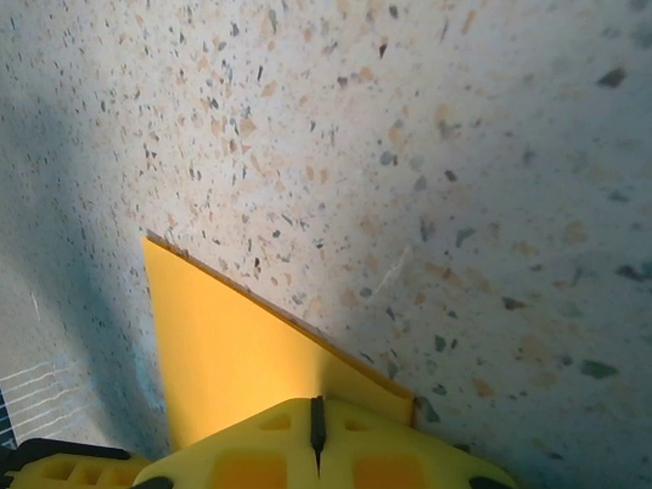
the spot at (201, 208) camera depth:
4.4 in.
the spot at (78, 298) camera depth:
8.2 in.
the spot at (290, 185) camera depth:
3.4 in.
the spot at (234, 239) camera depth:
4.1 in.
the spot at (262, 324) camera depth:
4.1 in.
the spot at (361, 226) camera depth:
3.0 in.
